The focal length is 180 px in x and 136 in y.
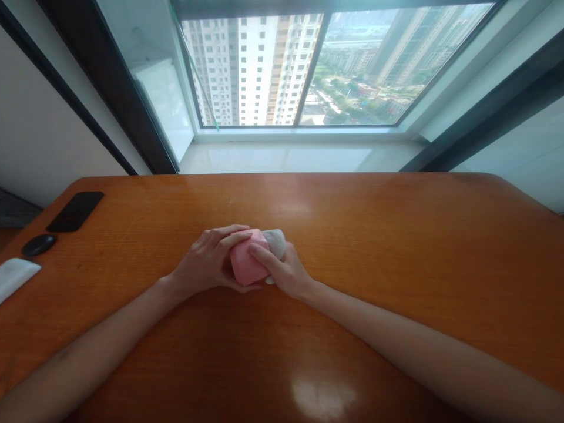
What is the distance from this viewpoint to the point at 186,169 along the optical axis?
2000 millimetres

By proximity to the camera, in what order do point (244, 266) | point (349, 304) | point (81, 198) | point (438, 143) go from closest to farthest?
point (244, 266), point (349, 304), point (81, 198), point (438, 143)

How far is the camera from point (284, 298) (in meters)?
0.318

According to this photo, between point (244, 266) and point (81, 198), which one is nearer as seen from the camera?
point (244, 266)

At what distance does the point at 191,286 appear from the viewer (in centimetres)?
25.7

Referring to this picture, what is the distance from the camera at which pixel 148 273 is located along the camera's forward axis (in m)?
0.297

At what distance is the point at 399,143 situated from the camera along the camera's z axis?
222.3 cm

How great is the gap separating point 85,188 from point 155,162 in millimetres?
237

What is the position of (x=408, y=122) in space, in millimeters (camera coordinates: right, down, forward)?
(1101, -1077, 2002)

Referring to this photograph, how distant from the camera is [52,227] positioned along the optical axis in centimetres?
31.7

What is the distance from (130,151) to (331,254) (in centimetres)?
63.8

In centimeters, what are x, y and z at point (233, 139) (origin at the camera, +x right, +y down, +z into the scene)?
(-50.1, -98.9, 180.6)

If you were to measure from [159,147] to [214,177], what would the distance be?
22.2 cm

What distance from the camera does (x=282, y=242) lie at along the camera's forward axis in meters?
0.275

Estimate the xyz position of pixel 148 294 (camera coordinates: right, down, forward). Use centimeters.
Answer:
(-20.4, 17.2, 24.1)

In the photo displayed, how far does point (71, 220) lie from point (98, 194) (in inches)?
4.62

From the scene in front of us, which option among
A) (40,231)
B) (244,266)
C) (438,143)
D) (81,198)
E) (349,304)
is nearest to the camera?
(244,266)

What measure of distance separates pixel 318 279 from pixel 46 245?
588 millimetres

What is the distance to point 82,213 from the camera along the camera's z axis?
1.169ft

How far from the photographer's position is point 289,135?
197.5 cm

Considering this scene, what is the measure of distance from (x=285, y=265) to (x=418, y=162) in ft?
2.533

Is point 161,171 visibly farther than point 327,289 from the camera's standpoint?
Yes
